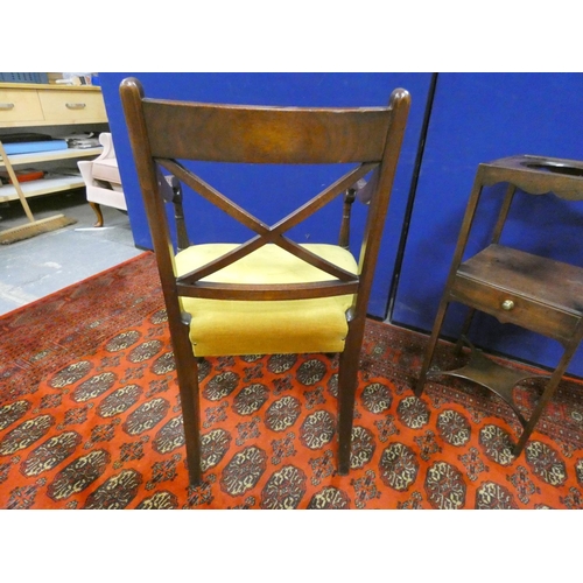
Question: Estimate the physical length of the chair leg at column 189, row 402 from the picture.
Answer: about 15.5 in

Question: Check whether the width of the chair leg at column 189, row 402 is under 3 in.
Answer: yes

Question: Distance between the chair leg at column 189, row 402 and the yellow fabric cushion at column 267, row 314 please
Answer: about 12.0 in

Question: If I'm looking through this camera, how far away is the yellow fabric cushion?
Answer: about 37.4 in

